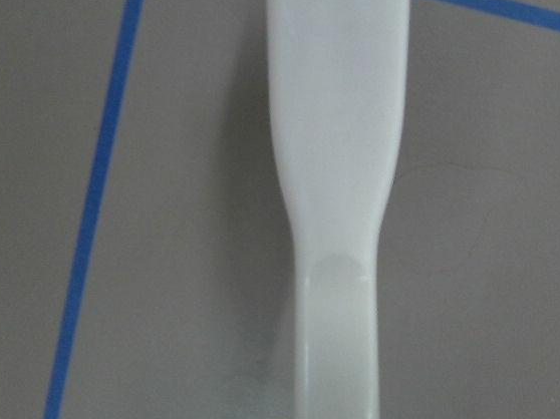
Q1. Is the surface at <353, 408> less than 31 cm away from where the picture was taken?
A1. yes

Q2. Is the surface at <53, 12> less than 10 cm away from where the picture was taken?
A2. no

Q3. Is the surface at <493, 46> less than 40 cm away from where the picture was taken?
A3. yes

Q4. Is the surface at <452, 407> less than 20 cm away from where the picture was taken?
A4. no

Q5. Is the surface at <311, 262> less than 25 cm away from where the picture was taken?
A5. yes

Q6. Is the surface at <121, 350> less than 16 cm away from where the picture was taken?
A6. no

